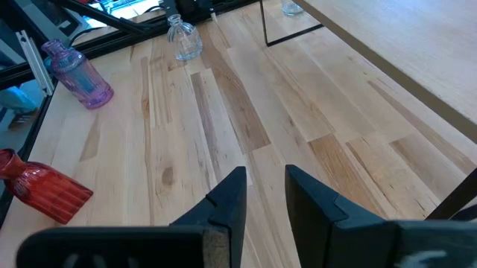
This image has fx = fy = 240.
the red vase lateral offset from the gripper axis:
Left: 25.7 cm
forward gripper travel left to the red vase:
15.7 cm
